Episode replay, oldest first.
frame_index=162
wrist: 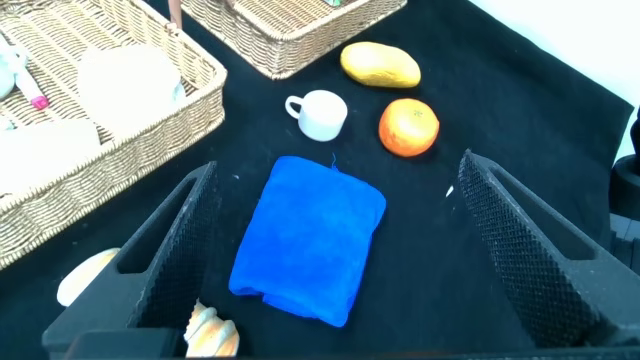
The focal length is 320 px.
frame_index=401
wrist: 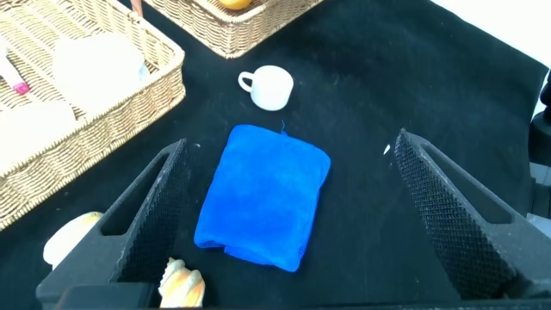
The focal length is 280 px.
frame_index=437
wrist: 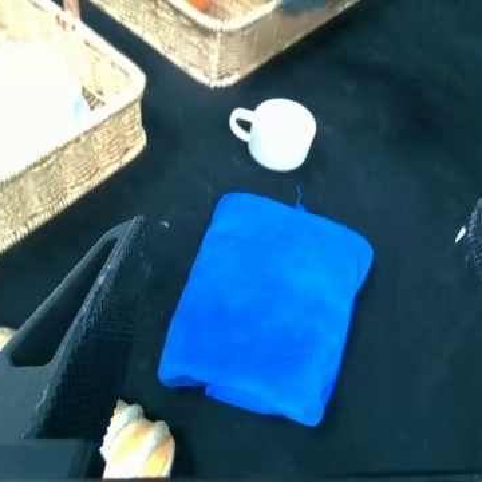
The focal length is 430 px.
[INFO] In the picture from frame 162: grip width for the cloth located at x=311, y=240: 11.7 cm
